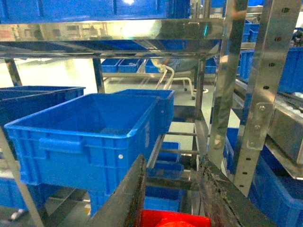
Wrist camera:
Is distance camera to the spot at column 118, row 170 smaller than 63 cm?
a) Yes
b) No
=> a
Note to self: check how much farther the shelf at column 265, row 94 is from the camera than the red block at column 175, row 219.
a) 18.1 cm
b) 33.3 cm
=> b
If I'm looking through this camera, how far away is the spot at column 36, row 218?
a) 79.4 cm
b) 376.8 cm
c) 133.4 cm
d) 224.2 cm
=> a
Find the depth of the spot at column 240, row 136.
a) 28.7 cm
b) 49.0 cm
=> b
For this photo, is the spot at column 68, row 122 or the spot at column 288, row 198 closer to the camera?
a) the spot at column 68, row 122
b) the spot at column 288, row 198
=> b
